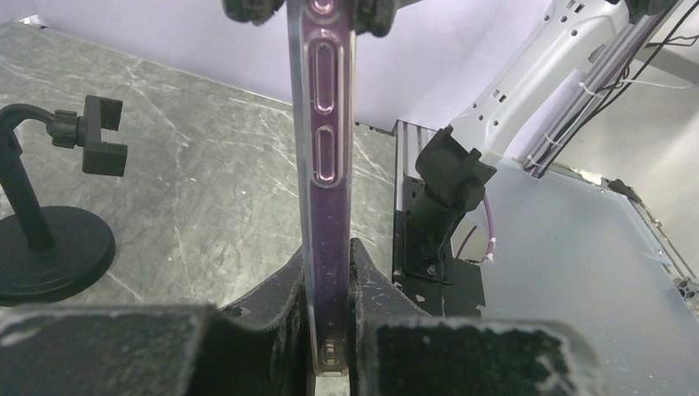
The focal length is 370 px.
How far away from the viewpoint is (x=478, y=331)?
0.110ft

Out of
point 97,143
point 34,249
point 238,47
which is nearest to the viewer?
point 97,143

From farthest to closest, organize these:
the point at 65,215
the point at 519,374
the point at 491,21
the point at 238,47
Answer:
1. the point at 238,47
2. the point at 491,21
3. the point at 65,215
4. the point at 519,374

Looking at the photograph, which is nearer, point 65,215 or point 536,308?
point 65,215

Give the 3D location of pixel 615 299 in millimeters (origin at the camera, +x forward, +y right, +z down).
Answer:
(544, 400, 153)

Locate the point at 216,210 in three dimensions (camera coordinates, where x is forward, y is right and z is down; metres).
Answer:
(0.457, -0.165, 0.016)

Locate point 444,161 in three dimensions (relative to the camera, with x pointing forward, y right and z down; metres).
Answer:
(0.442, 0.114, -0.044)

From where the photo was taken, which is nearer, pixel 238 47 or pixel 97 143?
pixel 97 143

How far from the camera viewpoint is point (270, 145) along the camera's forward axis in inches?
22.92

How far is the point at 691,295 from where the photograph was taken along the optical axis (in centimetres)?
59.3

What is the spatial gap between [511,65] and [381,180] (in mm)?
261

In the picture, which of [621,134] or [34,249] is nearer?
[34,249]

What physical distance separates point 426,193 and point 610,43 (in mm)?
423

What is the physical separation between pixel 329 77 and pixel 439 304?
420mm

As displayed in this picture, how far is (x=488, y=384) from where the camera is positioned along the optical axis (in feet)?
0.100

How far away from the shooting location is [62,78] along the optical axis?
56.0cm

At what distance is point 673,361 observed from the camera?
0.485 m

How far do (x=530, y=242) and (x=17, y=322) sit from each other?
2.110 ft

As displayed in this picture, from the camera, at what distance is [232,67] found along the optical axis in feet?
2.342

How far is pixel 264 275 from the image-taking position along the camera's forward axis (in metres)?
0.410

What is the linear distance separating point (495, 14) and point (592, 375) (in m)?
0.697

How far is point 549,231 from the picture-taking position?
2.046 ft

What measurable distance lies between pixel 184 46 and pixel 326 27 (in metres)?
0.751
